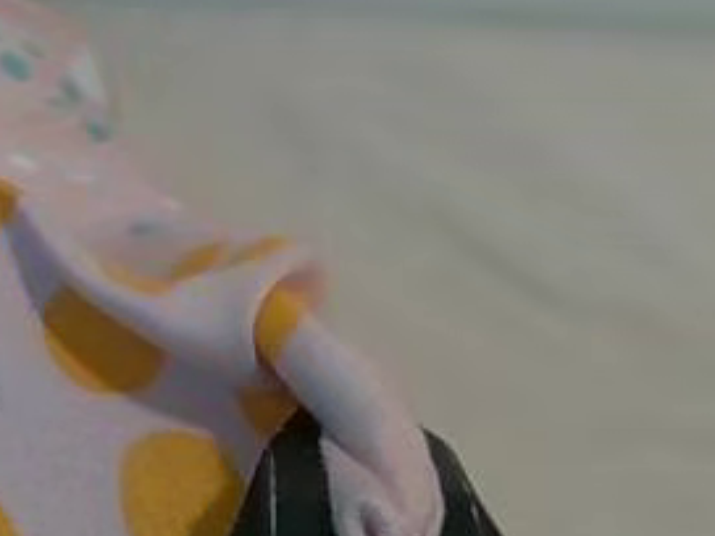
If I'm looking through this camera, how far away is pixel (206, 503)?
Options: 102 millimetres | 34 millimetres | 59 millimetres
102 millimetres

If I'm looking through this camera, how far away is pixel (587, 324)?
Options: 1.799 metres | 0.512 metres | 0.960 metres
0.512 metres

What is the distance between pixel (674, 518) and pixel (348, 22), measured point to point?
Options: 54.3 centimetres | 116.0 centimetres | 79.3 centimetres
54.3 centimetres

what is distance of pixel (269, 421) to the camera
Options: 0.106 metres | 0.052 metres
0.106 metres

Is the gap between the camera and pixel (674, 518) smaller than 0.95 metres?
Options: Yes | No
Yes

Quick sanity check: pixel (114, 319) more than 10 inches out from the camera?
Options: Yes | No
No

